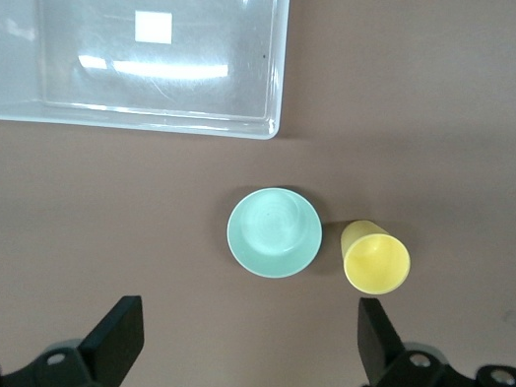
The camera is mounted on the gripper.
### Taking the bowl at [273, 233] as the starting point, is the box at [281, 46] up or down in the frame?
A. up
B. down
A

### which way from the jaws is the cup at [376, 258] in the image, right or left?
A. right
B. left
A

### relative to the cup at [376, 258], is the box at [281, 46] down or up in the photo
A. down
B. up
B

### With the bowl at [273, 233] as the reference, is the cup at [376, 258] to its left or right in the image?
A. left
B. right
B

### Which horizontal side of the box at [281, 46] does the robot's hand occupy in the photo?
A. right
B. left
B

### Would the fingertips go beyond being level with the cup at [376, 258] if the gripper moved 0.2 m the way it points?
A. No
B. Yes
A

